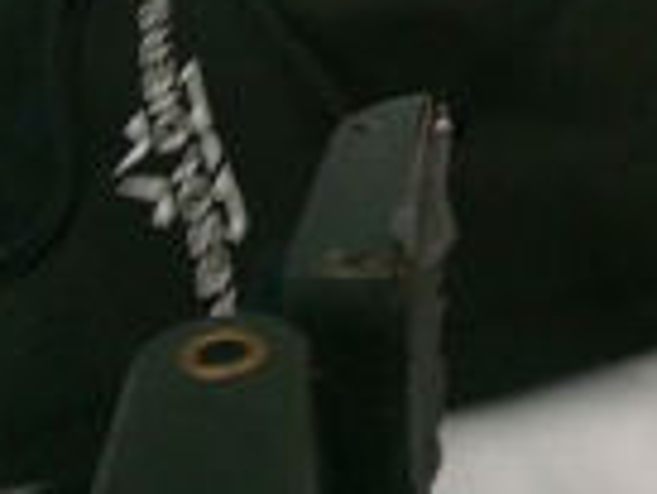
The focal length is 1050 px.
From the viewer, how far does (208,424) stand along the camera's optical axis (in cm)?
6.6

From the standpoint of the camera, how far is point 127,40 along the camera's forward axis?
0.157 m

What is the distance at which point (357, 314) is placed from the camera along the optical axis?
7.4 cm

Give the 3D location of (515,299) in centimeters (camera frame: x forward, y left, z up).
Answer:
(13.8, -2.5, -0.7)

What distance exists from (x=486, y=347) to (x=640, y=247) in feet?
0.080

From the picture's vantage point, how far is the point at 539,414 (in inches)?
5.67

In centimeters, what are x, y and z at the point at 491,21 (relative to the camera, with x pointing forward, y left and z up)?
(14.4, -2.3, 3.2)

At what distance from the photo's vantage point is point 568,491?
0.457 ft

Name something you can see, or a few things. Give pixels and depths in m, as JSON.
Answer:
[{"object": "glove", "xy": [558, 55], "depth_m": 0.141}]

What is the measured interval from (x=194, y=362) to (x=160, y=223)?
79 mm

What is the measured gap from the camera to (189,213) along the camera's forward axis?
149 mm

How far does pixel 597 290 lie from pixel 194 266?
0.178 feet

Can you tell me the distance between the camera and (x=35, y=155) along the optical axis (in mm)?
159

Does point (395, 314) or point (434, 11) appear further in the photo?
point (434, 11)

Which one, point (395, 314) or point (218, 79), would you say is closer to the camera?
point (395, 314)

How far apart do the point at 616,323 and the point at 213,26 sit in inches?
2.79

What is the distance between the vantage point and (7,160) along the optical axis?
0.525 feet
